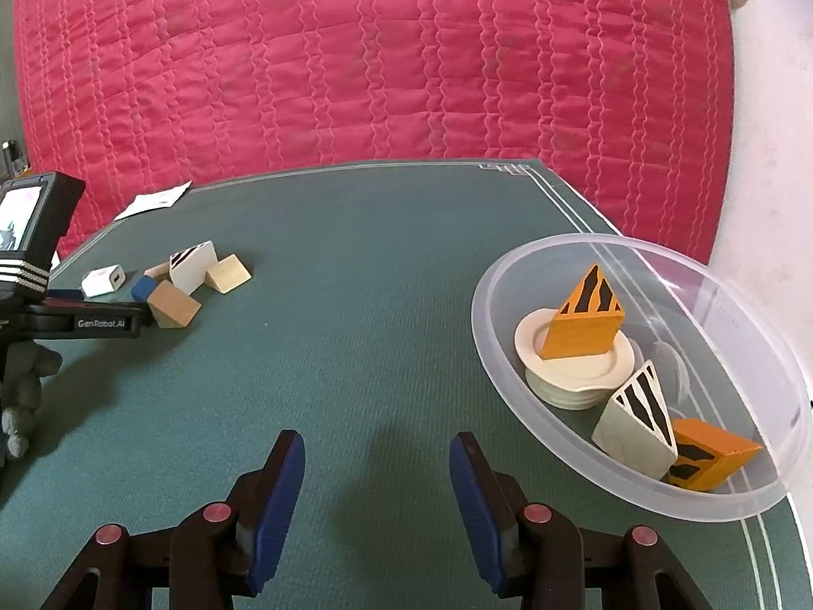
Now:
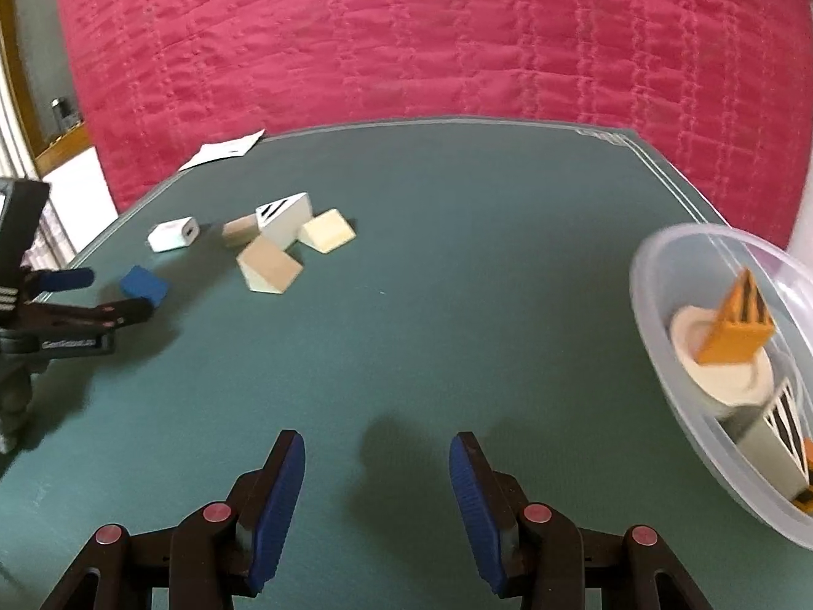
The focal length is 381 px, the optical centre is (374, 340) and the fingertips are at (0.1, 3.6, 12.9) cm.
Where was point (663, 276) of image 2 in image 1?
[517, 284]
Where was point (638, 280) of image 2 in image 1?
[484, 289]
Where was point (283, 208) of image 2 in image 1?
[190, 255]
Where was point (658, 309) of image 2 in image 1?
[499, 313]
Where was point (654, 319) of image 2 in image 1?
[487, 322]
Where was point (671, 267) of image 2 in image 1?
[531, 275]
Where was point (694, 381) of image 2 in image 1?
[536, 375]
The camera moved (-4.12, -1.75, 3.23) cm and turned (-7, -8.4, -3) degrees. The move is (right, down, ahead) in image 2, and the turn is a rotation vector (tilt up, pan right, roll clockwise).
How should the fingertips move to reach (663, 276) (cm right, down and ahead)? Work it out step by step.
Match in image 1: (517, 284)
Lens distortion: too large to triangulate
Depth by eye ~ 16.9 cm
Right of the camera ~ 16.5 cm
Down from the camera ~ -3.6 cm
From the fingertips = (right, down, depth) - fingertips = (16.5, -3.6, 16.9) - (0.1, 3.6, 12.9) = (16.4, -7.2, 4.0) cm
If I closed now, would that point be between the fingertips? no
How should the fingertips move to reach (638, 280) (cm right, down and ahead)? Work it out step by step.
Match in image 1: (484, 289)
Lens distortion: too large to triangulate
Depth by eye ~ 15.5 cm
Right of the camera ~ 13.1 cm
Down from the camera ~ -3.0 cm
From the fingertips = (right, down, depth) - fingertips = (13.1, -3.0, 15.5) - (0.1, 3.6, 12.9) = (13.0, -6.6, 2.6) cm
If I closed now, would that point be between the fingertips? no
